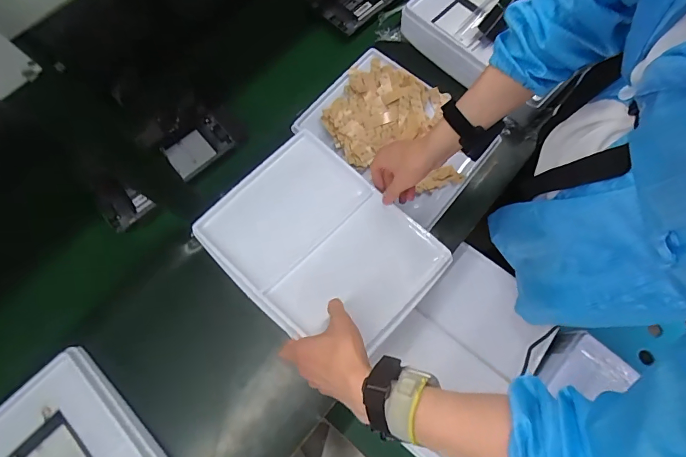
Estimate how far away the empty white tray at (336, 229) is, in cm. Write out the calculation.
Endpoints: (243, 179), (399, 324)
Real size ~ 31.8 cm
Size in the image = sqrt((399 - 243)**2 + (324 - 179)**2) = 213 px
Focal length ~ 400 px
Distance = focal length * real size / size in the image = 400 * 31.8 / 213 = 59.7 cm
